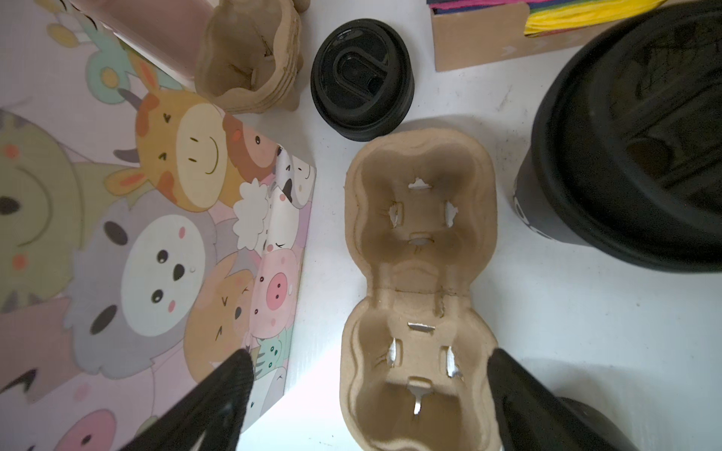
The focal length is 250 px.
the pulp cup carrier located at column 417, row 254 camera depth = 19 cm
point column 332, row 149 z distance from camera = 25 cm
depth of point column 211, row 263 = 15 cm
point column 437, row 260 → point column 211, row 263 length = 15 cm
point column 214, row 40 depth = 25 cm
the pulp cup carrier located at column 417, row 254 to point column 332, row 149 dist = 13 cm
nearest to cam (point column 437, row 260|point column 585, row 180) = Point column 585, row 180
